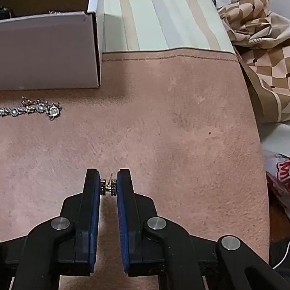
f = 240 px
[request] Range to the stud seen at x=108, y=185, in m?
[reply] 0.137 metres
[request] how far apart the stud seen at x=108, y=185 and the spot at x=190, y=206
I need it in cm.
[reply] 5.4 centimetres
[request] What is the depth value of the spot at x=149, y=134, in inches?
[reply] 6.8 inches
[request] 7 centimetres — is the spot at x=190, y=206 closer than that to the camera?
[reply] nope
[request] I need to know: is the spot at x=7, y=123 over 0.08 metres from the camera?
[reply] yep
